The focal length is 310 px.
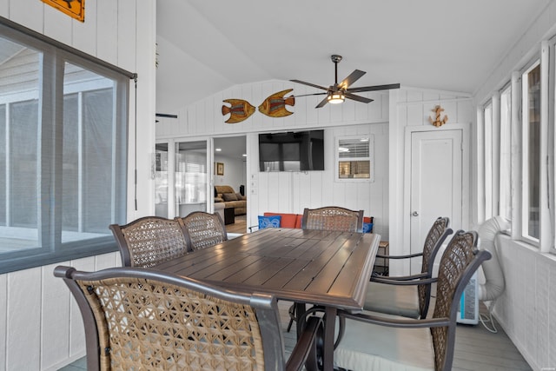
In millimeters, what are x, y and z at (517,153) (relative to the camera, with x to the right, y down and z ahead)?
(2003, -269, 2621)

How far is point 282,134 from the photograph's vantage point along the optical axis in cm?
548

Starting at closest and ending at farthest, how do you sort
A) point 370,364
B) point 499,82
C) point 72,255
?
1. point 370,364
2. point 72,255
3. point 499,82

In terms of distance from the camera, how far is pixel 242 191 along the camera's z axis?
13430mm

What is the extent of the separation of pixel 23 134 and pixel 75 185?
18.2 inches

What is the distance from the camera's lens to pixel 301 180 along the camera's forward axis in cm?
546

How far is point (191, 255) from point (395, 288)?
4.99ft

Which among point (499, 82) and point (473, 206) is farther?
point (473, 206)

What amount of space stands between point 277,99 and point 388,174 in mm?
2248

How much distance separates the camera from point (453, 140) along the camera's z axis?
164 inches

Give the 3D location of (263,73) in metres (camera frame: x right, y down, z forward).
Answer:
(-0.23, -1.83, 5.11)

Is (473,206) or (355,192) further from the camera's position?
(355,192)

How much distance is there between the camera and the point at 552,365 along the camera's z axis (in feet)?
6.33

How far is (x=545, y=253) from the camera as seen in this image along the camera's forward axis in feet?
6.83

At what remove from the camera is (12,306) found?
188cm

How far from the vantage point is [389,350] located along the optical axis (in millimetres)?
1463

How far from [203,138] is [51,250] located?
4312 millimetres

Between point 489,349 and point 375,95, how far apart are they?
11.7ft

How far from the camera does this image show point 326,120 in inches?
202

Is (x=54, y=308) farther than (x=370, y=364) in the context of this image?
Yes

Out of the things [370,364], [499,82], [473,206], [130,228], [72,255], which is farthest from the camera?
[473,206]

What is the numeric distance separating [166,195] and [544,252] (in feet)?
19.6

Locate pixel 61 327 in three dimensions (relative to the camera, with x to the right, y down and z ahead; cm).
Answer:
(-150, 98, 216)
